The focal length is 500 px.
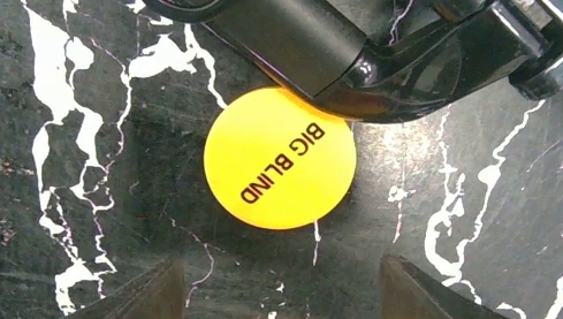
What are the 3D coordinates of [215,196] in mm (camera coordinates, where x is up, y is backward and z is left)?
(-12, -166, 22)

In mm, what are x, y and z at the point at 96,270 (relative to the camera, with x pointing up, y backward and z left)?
(-39, -175, 66)

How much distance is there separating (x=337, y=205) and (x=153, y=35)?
3.12 inches

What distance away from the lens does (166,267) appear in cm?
13.3

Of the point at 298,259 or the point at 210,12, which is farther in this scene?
the point at 298,259

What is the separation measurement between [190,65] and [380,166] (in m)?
0.068

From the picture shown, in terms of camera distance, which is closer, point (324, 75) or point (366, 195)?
point (324, 75)

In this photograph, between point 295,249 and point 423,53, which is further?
point 295,249

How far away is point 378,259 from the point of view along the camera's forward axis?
0.179 metres

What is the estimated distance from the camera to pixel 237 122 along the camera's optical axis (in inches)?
6.07

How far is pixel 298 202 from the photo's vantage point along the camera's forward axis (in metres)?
0.164

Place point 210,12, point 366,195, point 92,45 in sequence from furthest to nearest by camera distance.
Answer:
point 366,195
point 92,45
point 210,12

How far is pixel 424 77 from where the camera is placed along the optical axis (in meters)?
0.121

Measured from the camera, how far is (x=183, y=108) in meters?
0.155

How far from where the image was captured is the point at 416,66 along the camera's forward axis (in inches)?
4.66

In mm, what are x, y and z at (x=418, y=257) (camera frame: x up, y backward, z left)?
(-36, -180, -50)

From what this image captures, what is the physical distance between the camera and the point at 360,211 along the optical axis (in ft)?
0.561

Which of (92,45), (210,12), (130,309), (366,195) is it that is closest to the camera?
(130,309)

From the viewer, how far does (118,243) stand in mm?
172

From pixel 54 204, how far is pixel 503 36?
0.141m

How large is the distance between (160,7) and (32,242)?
9.9 cm

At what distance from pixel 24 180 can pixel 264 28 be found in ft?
0.309

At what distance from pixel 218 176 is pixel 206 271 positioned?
0.128 feet
